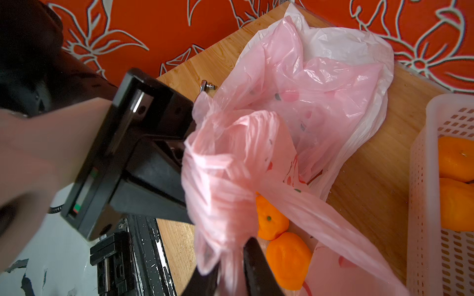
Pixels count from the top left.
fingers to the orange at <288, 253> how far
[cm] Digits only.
23.2

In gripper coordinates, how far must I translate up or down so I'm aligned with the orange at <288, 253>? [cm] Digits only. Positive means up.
-18.3

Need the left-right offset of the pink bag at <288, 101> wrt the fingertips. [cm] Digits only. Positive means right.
+14.5

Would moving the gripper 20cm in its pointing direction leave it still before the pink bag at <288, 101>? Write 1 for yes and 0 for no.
1

